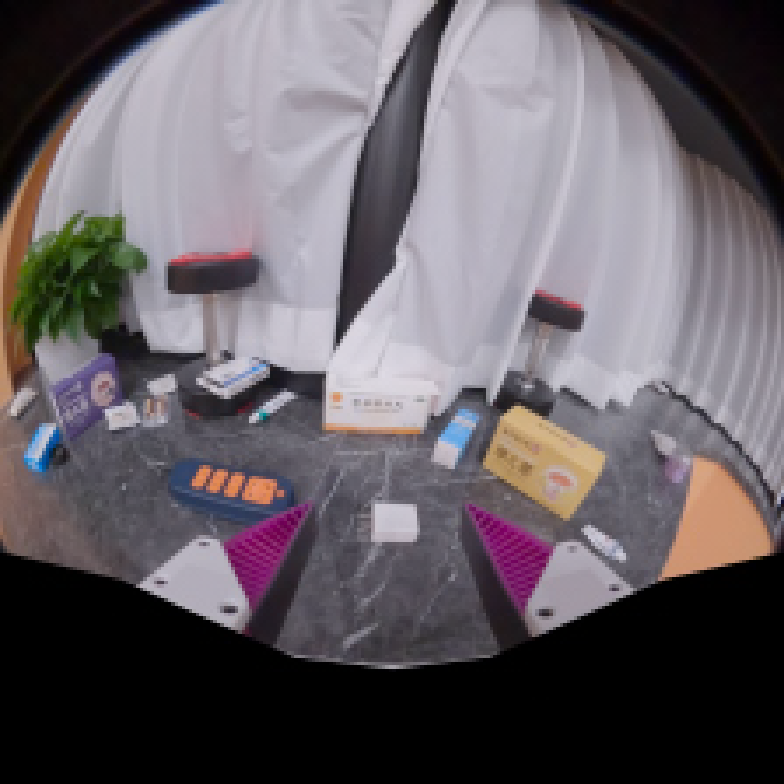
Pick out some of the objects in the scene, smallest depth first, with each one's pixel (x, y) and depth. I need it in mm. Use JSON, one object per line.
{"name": "dark blue power strip", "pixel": [222, 491], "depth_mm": 304}
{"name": "white small box", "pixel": [393, 523], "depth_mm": 327}
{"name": "black red dumbbell", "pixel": [208, 274], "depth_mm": 357}
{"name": "yellow box", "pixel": [530, 453], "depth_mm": 401}
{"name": "blue white box", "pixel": [239, 376], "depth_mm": 459}
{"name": "white orange medicine box", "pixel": [390, 404], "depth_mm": 492}
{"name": "blue white box", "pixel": [463, 425], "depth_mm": 501}
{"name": "white small box", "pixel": [162, 386], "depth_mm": 504}
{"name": "black red dumbbell", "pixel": [554, 313], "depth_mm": 518}

